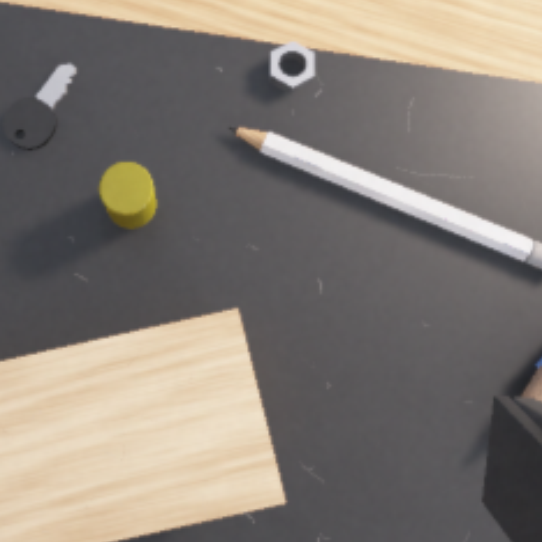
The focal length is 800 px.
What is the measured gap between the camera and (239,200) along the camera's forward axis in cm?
30.2

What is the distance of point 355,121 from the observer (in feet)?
1.02

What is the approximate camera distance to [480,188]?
1.024 feet

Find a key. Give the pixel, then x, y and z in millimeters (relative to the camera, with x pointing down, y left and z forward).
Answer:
(38, 112), at (-60, 89, 295)

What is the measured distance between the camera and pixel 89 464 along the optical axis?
210 millimetres

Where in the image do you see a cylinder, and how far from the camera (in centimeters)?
[128, 195], 26.9 centimeters

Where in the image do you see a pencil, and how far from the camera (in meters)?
(406, 200), 0.301 meters

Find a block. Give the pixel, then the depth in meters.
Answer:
(52,455), 0.210 meters

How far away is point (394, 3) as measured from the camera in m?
0.32
